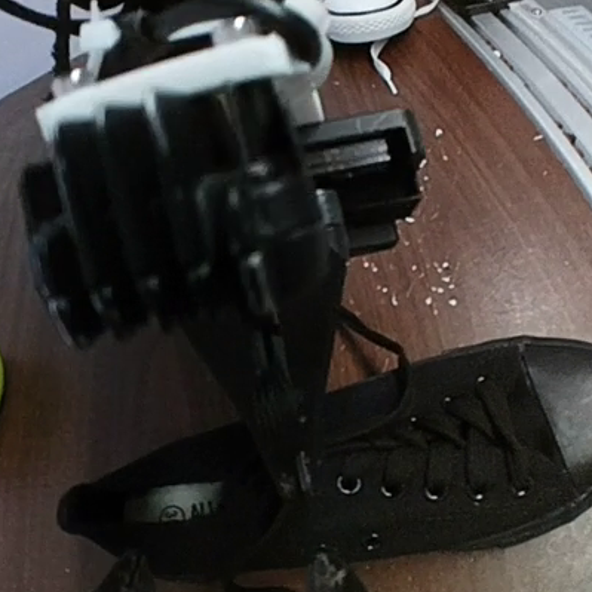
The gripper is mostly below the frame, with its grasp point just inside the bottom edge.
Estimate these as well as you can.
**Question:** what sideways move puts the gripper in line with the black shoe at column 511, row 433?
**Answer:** 10.2 cm to the right to line up with the black shoe at column 511, row 433.

